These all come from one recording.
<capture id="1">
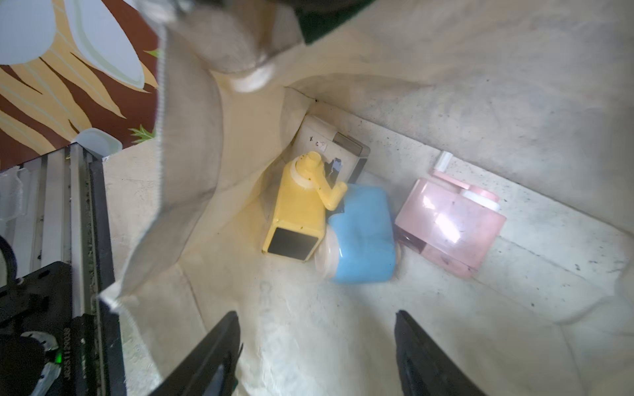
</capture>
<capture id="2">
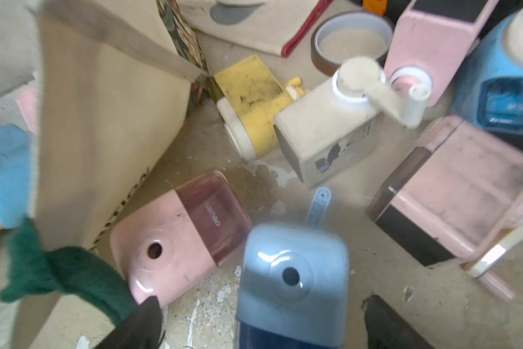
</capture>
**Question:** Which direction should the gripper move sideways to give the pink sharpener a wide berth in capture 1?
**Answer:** Left.

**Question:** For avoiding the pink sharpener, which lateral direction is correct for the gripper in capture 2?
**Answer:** Right.

